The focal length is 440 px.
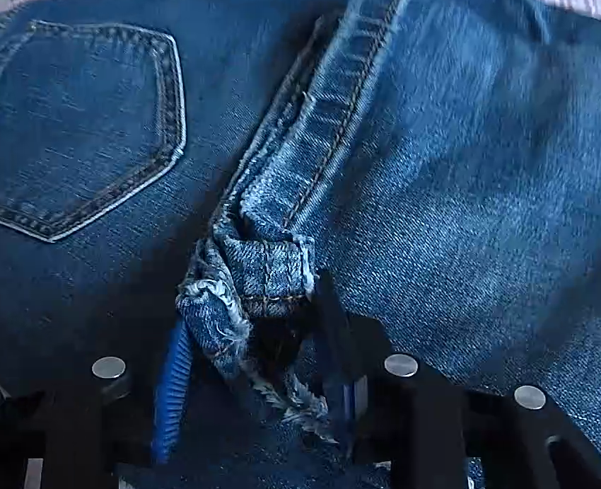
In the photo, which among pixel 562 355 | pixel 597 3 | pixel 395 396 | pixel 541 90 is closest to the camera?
pixel 395 396

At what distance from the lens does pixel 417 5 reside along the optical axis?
152 millimetres

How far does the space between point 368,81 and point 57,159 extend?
136 mm

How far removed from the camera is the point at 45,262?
0.490 feet

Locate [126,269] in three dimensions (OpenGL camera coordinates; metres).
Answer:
(-0.060, -0.010, -0.145)

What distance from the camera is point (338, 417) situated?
8.3cm

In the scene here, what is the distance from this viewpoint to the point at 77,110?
0.179m

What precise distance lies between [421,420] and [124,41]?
8.39 inches

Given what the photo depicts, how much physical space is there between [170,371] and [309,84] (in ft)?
0.373

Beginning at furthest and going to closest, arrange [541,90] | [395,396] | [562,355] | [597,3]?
[597,3] > [541,90] > [562,355] > [395,396]

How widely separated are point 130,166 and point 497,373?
0.491 feet

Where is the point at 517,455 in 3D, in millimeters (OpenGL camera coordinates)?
(38, -38, -63)

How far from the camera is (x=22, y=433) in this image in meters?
0.064

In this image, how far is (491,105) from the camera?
14.7 cm

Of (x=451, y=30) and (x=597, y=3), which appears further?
(x=597, y=3)

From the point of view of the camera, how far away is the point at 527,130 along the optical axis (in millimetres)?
143

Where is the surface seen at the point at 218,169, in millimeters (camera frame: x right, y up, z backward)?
(-30, 27, -156)

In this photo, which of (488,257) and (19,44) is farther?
(19,44)

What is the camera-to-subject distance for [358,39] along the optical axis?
0.151m

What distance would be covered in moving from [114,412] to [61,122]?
0.519 ft

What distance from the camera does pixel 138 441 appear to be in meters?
0.067

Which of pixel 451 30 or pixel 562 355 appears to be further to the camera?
pixel 451 30
